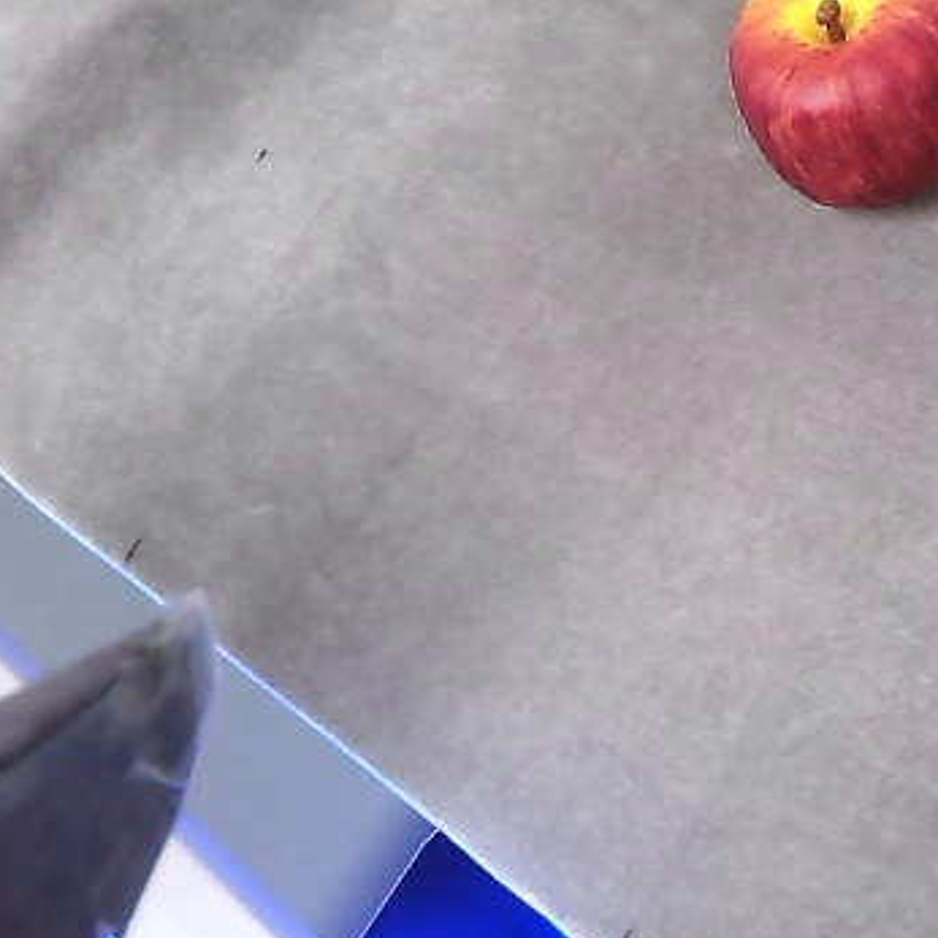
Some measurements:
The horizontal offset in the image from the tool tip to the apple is 5.7 cm to the right.
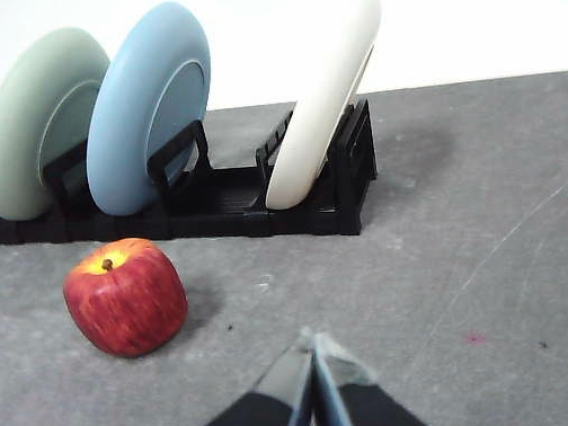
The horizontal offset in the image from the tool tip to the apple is 11.3 cm to the left.
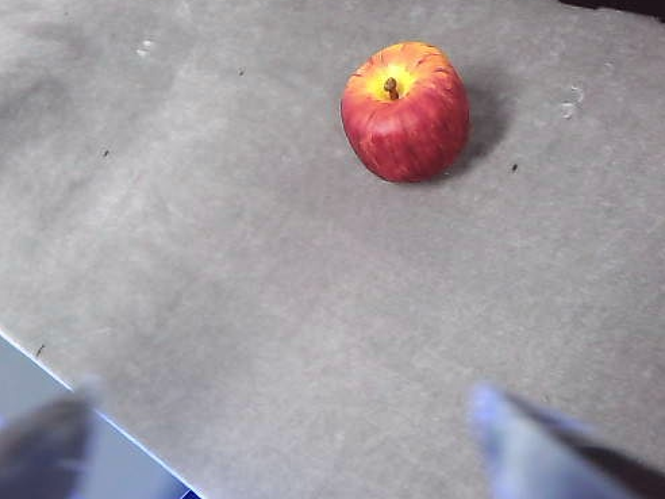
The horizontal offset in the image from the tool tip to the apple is 6.0 cm to the right.
